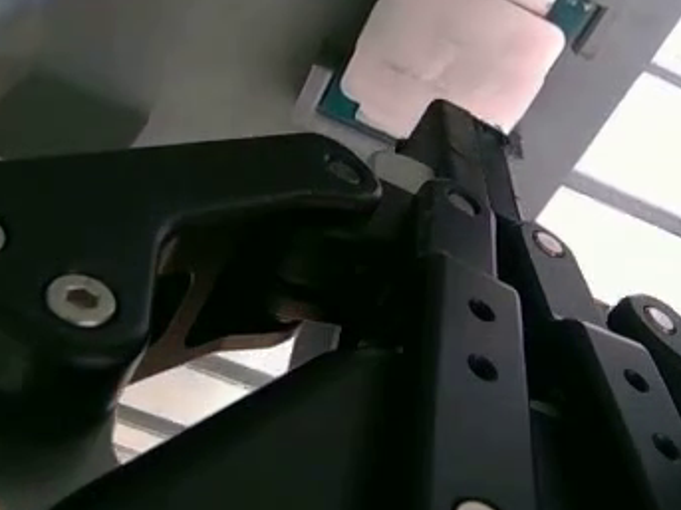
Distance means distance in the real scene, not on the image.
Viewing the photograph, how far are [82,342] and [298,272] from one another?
0.146ft

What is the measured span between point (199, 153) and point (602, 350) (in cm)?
5.6

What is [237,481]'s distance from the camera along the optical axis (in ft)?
0.22

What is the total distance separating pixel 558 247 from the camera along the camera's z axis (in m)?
0.13

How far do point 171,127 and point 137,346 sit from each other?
0.15m

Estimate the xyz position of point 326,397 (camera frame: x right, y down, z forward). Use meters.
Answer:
(-0.001, 0.014, 0.081)

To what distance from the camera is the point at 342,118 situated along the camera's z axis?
0.20 meters

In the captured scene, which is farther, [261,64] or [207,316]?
[261,64]

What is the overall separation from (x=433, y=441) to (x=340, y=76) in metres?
0.13

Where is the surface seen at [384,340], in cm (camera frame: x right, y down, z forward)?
(0.6, 1.1, 10.2)

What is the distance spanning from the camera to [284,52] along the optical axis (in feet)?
0.65

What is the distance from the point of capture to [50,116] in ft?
0.66

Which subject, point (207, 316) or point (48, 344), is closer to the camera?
point (48, 344)

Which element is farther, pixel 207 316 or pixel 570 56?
pixel 570 56

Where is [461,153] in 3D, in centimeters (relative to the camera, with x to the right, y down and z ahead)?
(2.3, -1.9, 14.5)

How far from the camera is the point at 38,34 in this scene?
0.20m

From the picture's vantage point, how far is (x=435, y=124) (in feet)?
0.51

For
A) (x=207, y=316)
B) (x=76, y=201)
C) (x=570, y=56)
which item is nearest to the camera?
(x=76, y=201)

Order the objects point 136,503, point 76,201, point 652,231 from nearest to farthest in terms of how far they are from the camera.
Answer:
point 136,503 → point 76,201 → point 652,231

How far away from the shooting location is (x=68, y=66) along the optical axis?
0.684 feet

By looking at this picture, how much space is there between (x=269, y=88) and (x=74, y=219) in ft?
0.43

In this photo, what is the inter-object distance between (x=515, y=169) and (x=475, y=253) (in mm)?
106

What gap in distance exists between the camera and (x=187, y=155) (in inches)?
3.97
